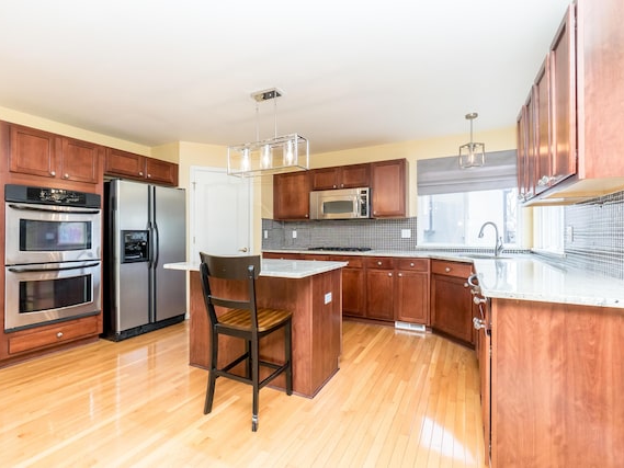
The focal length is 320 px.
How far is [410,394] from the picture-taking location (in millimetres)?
2200

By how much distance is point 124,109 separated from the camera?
3.03 meters

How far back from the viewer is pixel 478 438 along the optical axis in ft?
5.65

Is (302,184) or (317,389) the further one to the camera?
(302,184)

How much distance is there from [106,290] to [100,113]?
1814 millimetres

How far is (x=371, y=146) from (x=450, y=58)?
2.20 meters

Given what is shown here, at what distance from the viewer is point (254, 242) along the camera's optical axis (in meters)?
4.72

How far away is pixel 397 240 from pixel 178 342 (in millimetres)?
2942

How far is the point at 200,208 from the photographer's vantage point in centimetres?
416

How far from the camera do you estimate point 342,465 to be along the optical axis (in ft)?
5.00

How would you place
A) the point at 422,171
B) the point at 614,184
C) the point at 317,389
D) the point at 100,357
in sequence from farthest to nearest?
1. the point at 422,171
2. the point at 100,357
3. the point at 317,389
4. the point at 614,184

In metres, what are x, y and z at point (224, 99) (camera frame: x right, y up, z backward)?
(-0.80, 1.22, -2.85)

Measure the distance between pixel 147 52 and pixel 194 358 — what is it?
2.32m

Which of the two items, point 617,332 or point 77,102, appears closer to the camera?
point 617,332

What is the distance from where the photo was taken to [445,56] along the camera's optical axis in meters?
2.22

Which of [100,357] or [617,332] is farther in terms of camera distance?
[100,357]

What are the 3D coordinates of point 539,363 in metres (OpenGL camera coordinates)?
(0.95, -0.54, -1.36)

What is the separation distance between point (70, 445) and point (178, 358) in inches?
45.1

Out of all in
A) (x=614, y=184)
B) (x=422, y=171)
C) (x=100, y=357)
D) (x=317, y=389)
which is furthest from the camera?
(x=422, y=171)

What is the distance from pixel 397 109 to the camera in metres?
3.14

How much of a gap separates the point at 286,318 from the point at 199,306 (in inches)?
35.6

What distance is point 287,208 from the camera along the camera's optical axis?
4.73 metres

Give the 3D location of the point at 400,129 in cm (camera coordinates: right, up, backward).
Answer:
(104, 122, -376)
